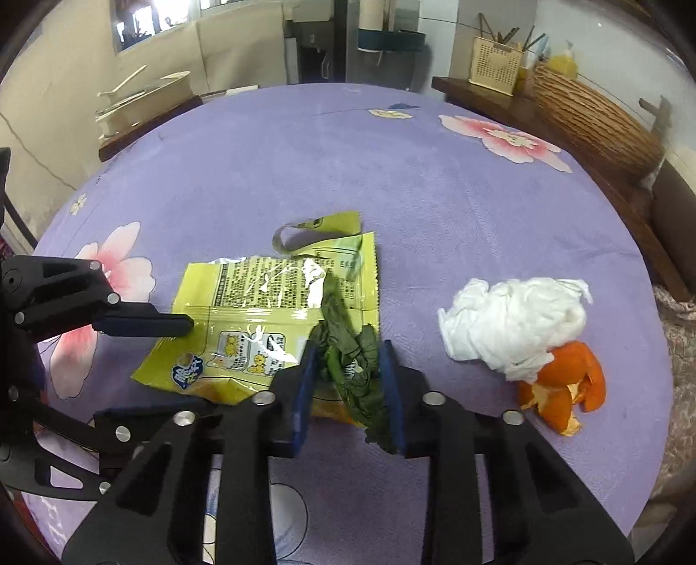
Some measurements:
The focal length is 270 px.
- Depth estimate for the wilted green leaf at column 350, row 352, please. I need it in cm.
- 11.6 cm
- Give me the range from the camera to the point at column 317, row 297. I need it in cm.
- 14.0 cm
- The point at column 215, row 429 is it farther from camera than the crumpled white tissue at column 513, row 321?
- no
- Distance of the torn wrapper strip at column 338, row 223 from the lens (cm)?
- 16.3 cm
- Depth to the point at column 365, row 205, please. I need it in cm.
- 17.7 cm
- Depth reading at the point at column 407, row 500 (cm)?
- 8.8 cm
